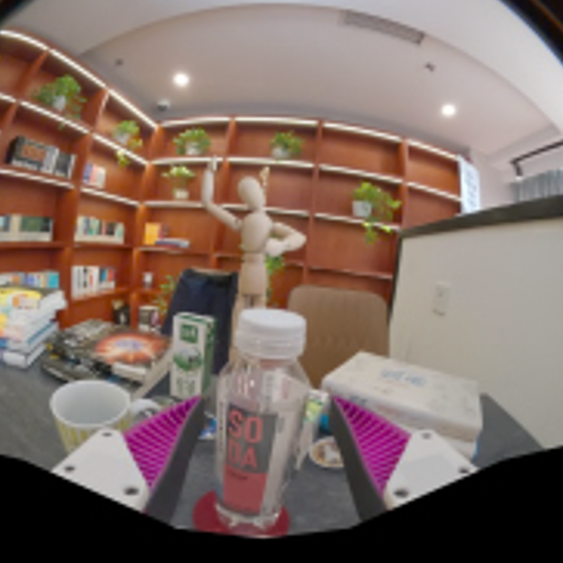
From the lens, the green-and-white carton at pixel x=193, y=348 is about 35.3 centimeters away.
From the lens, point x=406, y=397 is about 28.8 centimeters away.
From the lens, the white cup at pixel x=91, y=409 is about 19.3 centimeters away.
